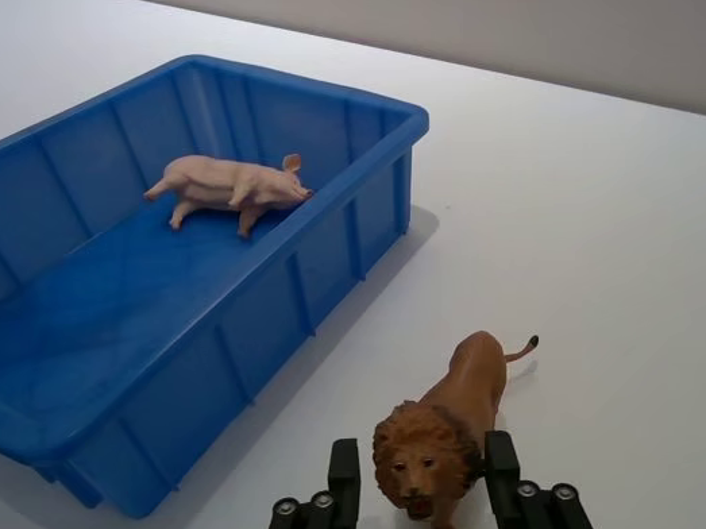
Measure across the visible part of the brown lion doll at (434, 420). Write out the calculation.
True size ≈ 3.0 cm
Endpoints: (397, 405), (484, 440)
Size in pixels = sqrt((484 - 397)^2 + (440 - 405)^2) = 94 px
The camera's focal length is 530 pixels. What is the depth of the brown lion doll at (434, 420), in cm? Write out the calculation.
Distance from the camera = focal length * true size / size in pixels = 530 * 3.0 / 94 = 16.9 cm
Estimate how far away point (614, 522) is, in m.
0.202
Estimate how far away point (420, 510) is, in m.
0.170
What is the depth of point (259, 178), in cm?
31.6
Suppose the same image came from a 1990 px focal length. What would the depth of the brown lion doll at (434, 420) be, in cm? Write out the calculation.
Distance from the camera = focal length * true size / size in pixels = 1990 * 3.0 / 94 = 63.5 cm
